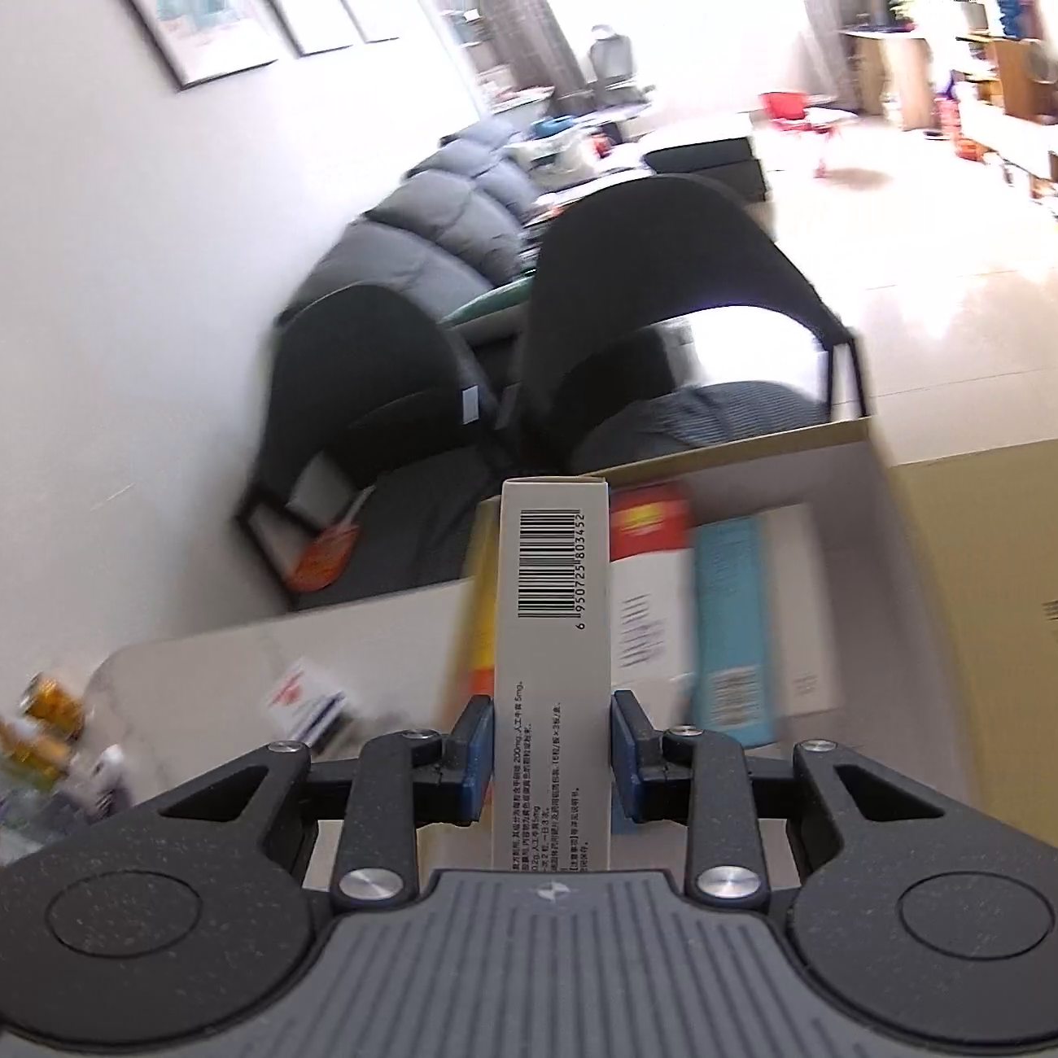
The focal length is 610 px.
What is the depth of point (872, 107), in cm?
294.9
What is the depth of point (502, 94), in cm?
299.2
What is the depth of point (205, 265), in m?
0.995
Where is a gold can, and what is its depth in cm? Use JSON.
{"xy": [46, 699], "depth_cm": 56.3}
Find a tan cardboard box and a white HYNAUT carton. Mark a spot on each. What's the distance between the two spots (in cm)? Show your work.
Tan cardboard box: pixel (1014, 596), depth ≈ 27.7 cm
White HYNAUT carton: pixel (553, 780), depth ≈ 12.4 cm
Difference in the image plane ≈ 26.7 cm
Depth difference = 27.7 - 12.4 = 15.3 cm
Total distance = sqrt(difference in the image plane^2 + depth difference^2) = sqrt(26.7^2 + 15.3^2) = 30.8 cm
